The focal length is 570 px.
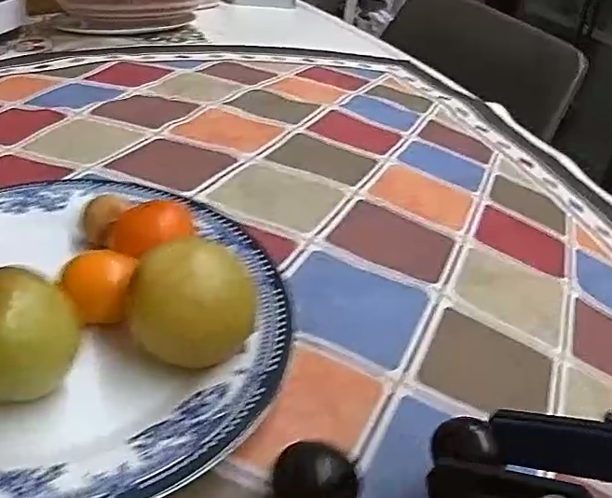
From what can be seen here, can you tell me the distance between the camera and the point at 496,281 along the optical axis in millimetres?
328

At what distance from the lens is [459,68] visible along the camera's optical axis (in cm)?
77.9

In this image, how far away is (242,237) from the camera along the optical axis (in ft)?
0.925

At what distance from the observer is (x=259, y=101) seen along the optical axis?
502 millimetres

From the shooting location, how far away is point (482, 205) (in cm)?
41.2

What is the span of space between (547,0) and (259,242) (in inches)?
70.02

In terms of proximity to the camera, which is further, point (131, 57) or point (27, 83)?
point (131, 57)

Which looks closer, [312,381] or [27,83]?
[312,381]

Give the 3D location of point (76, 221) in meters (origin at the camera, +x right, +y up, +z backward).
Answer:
(-0.118, 0.018, -0.285)

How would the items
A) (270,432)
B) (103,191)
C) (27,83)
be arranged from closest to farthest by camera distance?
1. (270,432)
2. (103,191)
3. (27,83)

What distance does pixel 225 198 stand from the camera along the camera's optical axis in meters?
0.341

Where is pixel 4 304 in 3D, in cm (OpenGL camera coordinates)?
(-9.8, -1.4, -16.9)

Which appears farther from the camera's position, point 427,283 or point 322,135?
point 322,135

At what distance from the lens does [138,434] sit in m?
0.181

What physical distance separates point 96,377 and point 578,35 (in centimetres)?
176.6

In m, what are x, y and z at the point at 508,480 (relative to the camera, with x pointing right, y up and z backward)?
(0.057, -0.058, -0.140)

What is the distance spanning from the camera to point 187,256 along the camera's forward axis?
20.3cm

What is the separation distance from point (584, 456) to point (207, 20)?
79.8 centimetres

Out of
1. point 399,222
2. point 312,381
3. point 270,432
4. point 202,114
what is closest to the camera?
point 270,432

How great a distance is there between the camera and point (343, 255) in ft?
1.025

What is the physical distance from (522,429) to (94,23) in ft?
2.228

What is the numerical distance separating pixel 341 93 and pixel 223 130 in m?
0.181

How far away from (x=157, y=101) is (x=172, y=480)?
1.247 feet
